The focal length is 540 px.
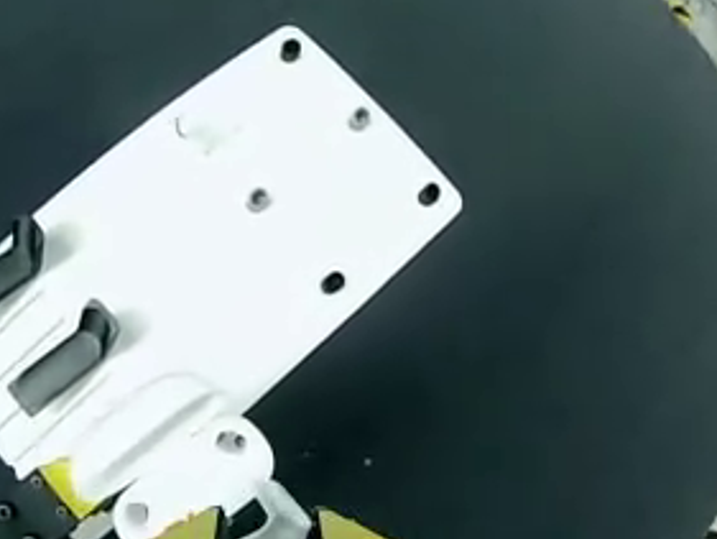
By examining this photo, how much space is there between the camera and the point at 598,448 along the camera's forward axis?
13.24 inches

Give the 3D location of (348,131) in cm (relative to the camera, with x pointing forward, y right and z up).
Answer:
(31.5, -0.5, 8.2)

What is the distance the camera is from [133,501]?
0.416 ft

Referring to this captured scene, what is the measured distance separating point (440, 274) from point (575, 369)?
0.118 meters

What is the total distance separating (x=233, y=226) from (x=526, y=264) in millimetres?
187

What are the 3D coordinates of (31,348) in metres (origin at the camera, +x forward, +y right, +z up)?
(0.246, -0.172, -0.041)

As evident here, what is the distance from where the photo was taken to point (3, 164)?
0.870 feet

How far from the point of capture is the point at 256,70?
30.7cm

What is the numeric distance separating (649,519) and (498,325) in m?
0.210

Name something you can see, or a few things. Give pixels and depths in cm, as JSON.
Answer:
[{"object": "white board", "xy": [287, 180], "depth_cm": 29.9}, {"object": "case", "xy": [207, 463], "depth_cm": 13.2}]

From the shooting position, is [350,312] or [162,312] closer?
[162,312]

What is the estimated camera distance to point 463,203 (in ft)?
1.098

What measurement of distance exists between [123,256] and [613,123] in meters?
0.369

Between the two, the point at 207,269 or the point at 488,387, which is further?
the point at 488,387

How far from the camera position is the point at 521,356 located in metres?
0.328

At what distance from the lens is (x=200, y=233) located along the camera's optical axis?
28.1cm

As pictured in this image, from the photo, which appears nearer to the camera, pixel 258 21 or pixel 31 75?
pixel 31 75

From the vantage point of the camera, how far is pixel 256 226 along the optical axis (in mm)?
290
